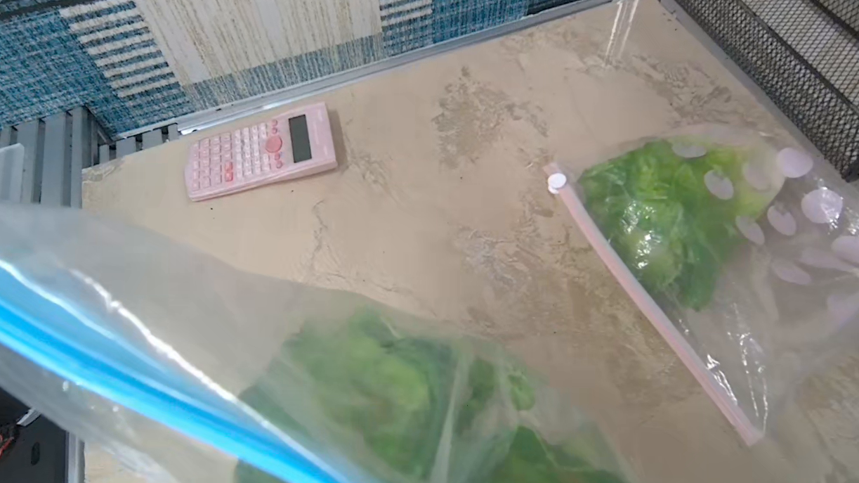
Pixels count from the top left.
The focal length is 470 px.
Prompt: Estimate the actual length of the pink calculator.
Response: Around 15.5 cm.

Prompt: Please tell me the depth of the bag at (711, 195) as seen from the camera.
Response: Around 35.7 cm.

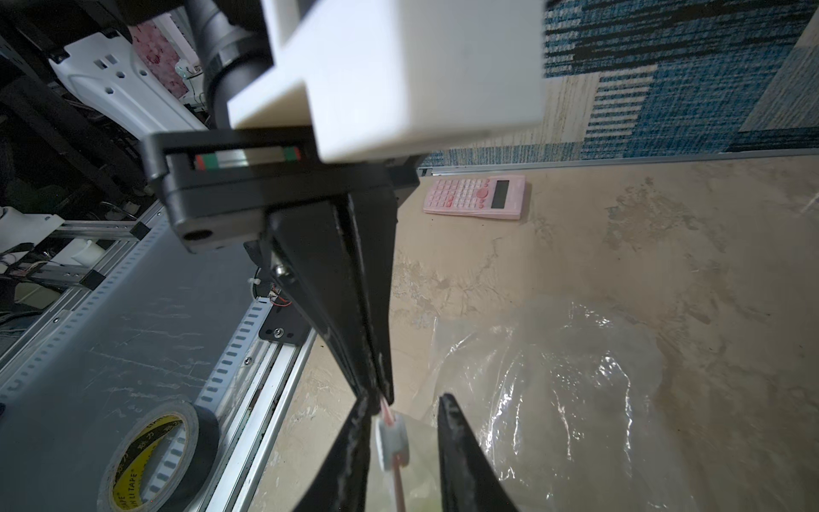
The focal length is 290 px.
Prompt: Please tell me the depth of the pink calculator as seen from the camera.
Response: Around 44.6 cm.

